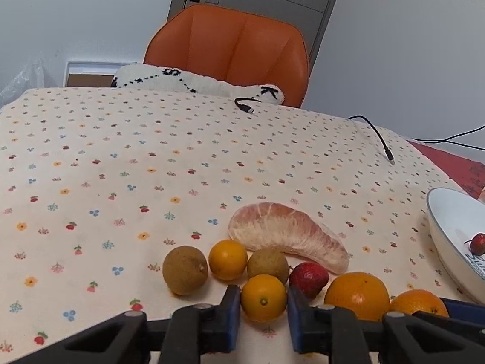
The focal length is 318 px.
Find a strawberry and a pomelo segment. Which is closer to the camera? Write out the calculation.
Strawberry: at (309, 277), depth ≈ 18.1 cm
Pomelo segment: at (290, 234), depth ≈ 22.0 cm
Compare the depths: 18.1 < 22.0
Answer: strawberry
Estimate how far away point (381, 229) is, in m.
0.288
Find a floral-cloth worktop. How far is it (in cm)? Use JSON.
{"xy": [99, 172], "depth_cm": 23.7}
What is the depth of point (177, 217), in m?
0.220
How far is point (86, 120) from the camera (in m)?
0.308
